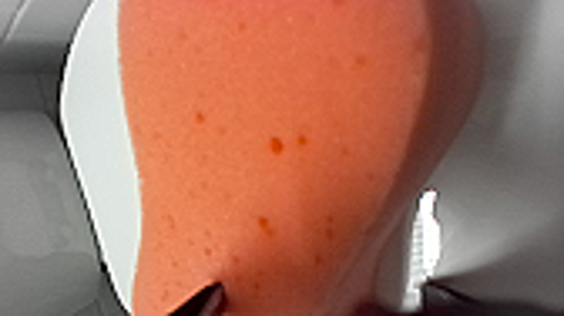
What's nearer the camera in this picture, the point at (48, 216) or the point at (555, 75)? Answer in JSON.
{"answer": "point at (555, 75)"}
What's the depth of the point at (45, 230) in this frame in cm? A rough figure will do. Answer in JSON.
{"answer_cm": 40}
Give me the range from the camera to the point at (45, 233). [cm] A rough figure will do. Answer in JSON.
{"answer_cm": 40}
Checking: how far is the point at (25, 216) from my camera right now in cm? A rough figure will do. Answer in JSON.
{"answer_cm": 39}
